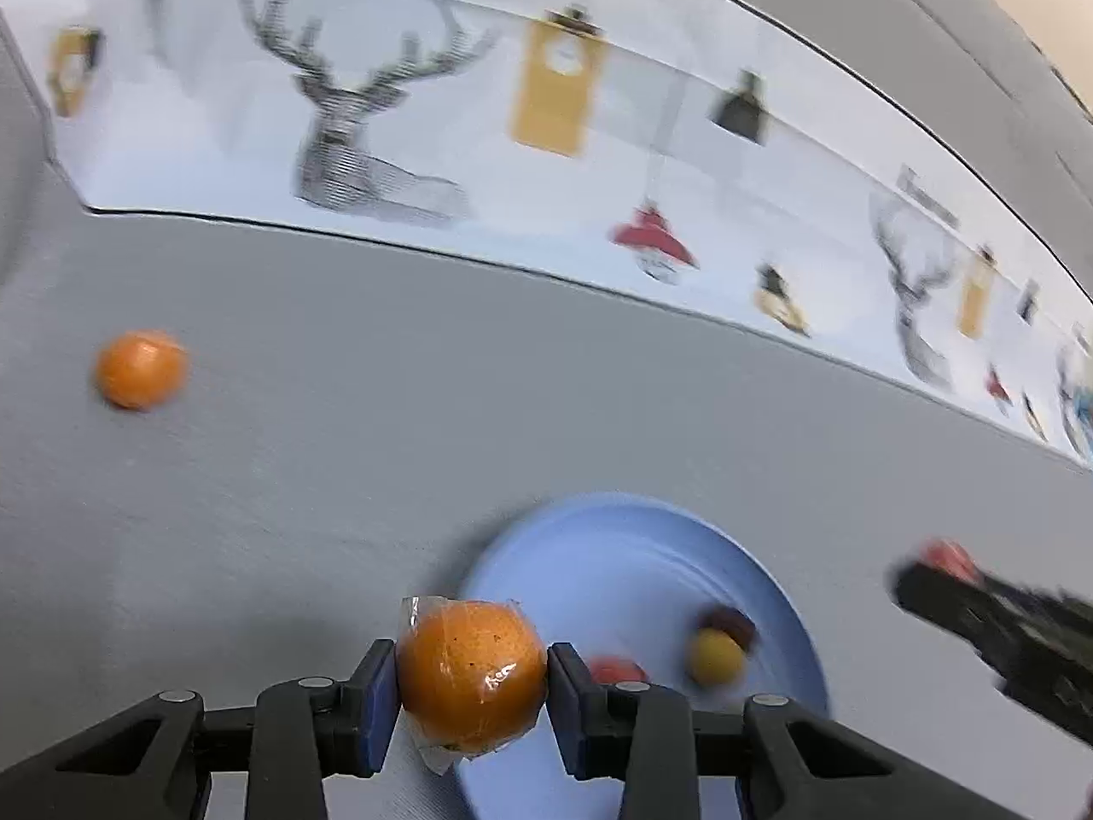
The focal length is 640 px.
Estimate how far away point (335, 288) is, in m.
0.340
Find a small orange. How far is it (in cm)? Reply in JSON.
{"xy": [142, 369], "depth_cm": 24.4}
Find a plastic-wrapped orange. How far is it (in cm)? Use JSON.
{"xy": [469, 665], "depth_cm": 13.1}
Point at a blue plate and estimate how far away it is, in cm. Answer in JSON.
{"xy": [607, 573], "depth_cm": 29.2}
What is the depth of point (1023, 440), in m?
0.649
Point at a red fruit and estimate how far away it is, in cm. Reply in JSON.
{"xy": [938, 554], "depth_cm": 18.9}
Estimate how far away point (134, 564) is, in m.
0.226
